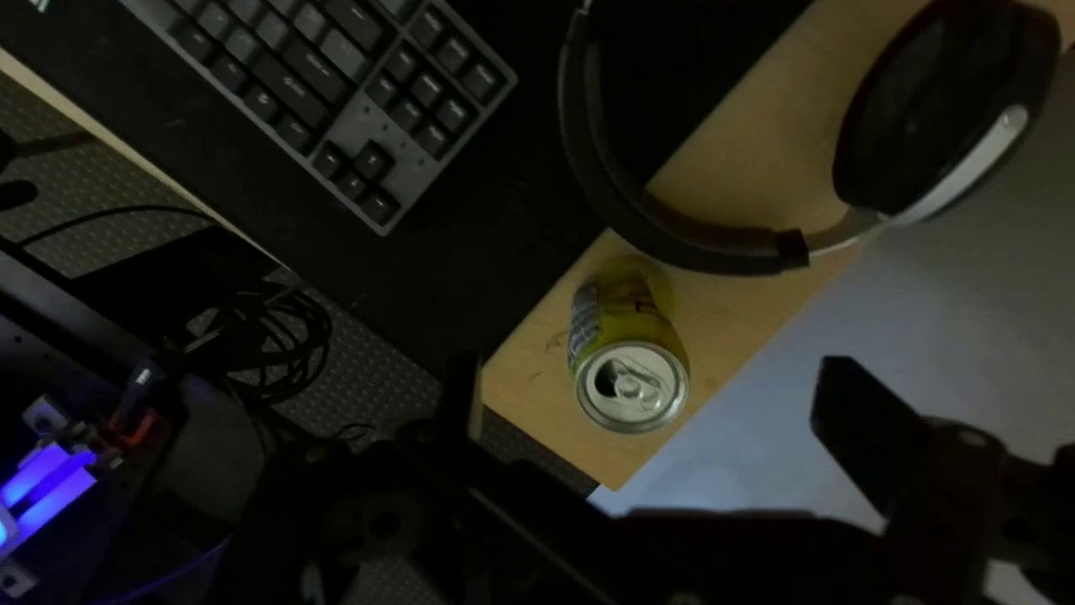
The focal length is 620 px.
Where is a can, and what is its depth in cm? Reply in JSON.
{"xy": [634, 337], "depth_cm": 28.9}
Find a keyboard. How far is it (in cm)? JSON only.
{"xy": [353, 101], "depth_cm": 35.8}
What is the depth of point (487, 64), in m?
0.333
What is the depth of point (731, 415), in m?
1.072
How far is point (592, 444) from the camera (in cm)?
45.7
